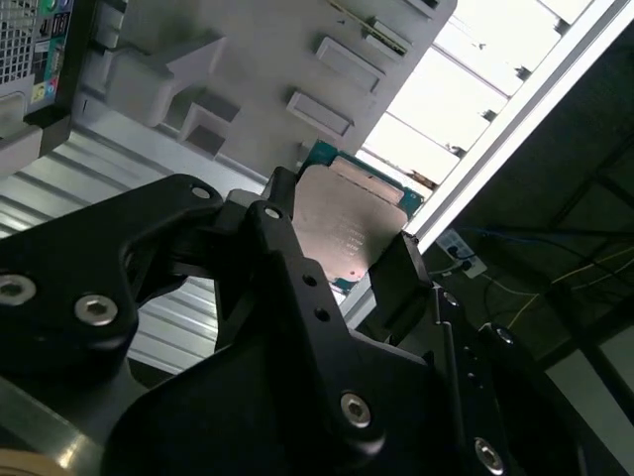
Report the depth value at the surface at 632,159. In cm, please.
Roughly 117.4 cm.

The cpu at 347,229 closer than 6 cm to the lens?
No.

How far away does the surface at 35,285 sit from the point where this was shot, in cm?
Roughly 6.1 cm.

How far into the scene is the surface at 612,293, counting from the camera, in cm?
Roughly 144.4 cm.

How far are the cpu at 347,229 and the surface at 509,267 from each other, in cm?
Roughly 141.8 cm.

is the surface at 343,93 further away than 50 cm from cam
No.

